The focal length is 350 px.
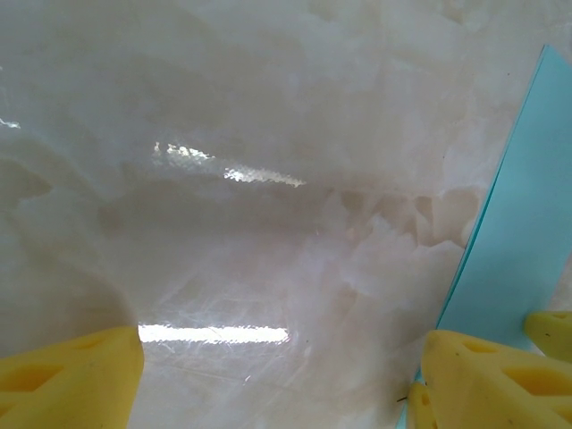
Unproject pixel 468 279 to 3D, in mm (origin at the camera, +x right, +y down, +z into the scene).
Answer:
(91, 30, 168)

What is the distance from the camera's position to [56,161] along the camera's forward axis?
0.083m

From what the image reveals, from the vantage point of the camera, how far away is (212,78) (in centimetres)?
9.4

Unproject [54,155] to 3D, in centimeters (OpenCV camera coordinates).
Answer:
(-5.4, -1.5, 8.3)

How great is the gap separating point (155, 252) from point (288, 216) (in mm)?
42

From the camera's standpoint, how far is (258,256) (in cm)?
11.4

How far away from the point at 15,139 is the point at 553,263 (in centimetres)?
25.4

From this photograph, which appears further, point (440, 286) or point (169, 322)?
point (440, 286)

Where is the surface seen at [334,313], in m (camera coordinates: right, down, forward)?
(0.021, 0.037, 0.135)

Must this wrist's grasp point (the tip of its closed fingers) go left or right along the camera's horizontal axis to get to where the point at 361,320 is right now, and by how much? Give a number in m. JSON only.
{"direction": "right", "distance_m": 0.032}

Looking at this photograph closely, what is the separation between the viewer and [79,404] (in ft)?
0.219

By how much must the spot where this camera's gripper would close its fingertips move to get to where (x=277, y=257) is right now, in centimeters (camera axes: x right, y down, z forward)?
(-0.2, -2.1, 2.4)

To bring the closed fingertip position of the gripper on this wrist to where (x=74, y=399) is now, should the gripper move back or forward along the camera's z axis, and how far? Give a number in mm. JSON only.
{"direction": "back", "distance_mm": 29}

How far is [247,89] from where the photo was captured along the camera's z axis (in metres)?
0.099

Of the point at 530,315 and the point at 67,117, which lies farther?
the point at 530,315

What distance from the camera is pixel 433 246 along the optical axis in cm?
15.1

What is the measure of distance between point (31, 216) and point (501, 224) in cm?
18.8

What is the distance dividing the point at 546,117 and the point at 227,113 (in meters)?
0.156

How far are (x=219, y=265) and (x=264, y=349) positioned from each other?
0.124 ft

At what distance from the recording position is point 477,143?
0.483 feet

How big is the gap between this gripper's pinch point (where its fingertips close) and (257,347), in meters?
0.032

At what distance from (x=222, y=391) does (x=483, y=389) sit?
0.084 meters

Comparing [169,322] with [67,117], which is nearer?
[67,117]

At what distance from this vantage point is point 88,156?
0.282ft

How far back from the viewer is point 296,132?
0.109 meters

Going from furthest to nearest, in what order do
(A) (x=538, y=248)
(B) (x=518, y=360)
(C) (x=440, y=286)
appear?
(A) (x=538, y=248) → (C) (x=440, y=286) → (B) (x=518, y=360)

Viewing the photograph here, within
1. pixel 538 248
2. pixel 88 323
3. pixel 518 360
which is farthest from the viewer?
pixel 538 248
